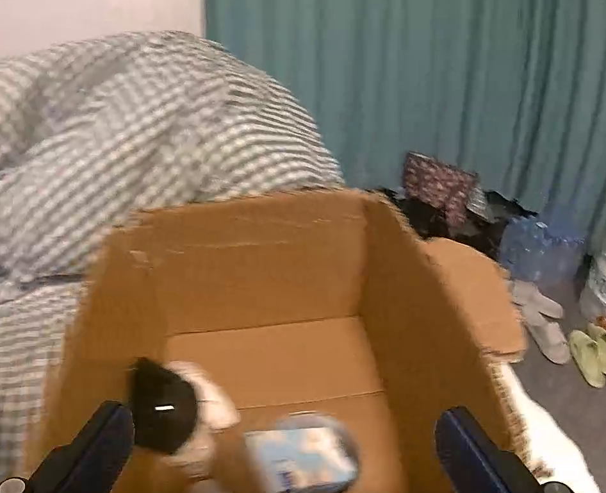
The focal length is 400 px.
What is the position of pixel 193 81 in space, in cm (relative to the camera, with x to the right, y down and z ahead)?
(-15.6, -24.4, 52.8)

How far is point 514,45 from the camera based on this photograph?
1.614 m

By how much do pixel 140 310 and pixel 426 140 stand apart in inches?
71.08

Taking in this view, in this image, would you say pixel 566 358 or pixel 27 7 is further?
pixel 566 358

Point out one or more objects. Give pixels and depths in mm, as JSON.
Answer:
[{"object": "blurred light-blue pack", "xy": [306, 459], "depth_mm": 248}, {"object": "teal curtain", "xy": [447, 26], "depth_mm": 1524}, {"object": "open cardboard box", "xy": [261, 276], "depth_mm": 378}]

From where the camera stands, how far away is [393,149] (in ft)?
5.997

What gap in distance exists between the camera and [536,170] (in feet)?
6.069

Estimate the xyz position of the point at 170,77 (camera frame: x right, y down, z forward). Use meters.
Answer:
(-0.186, -0.249, 0.515)

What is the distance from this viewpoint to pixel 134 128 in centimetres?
47.1

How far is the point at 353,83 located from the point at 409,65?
0.291 meters

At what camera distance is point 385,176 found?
6.209ft

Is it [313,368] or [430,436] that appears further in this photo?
[313,368]

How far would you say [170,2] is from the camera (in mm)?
1071

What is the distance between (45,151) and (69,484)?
1.678ft

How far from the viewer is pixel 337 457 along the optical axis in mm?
258

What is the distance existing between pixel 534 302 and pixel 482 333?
1425 mm

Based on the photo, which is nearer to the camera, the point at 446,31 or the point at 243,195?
the point at 243,195

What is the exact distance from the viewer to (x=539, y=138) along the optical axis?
1769 millimetres
